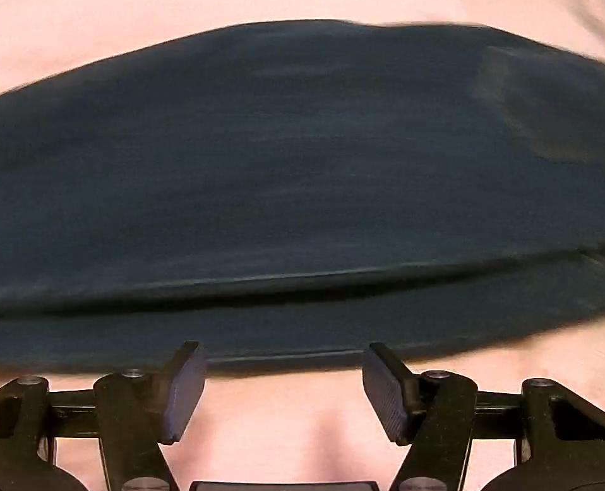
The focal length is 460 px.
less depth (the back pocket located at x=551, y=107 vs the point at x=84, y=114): the point at x=84, y=114
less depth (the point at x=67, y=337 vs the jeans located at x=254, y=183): the point at x=67, y=337
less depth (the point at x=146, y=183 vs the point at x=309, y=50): the point at x=146, y=183
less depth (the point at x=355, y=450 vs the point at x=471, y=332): the point at x=355, y=450
